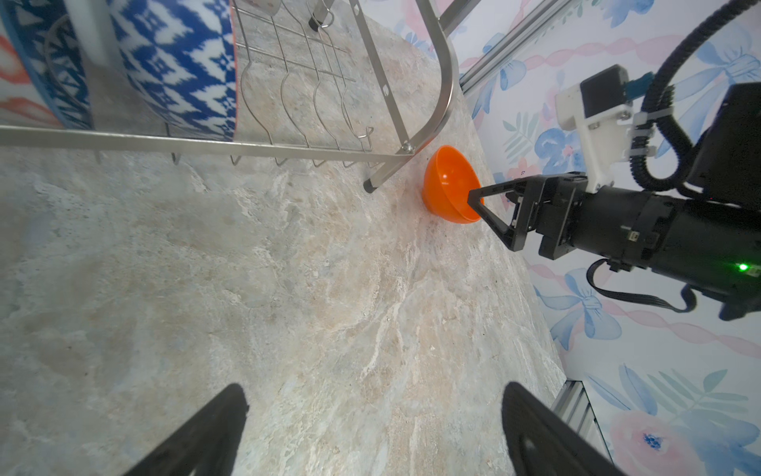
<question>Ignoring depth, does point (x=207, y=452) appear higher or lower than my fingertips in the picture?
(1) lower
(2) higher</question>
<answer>(1) lower</answer>
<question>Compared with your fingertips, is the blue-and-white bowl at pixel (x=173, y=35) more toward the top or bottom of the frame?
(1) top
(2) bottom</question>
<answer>(1) top</answer>
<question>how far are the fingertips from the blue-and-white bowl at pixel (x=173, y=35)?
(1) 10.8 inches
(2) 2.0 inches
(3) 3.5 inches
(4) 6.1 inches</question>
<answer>(4) 6.1 inches</answer>
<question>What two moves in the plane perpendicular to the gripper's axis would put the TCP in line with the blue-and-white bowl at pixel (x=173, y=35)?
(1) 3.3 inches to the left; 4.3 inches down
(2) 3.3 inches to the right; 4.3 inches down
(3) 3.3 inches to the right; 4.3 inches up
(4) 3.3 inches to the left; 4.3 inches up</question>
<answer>(4) 3.3 inches to the left; 4.3 inches up</answer>
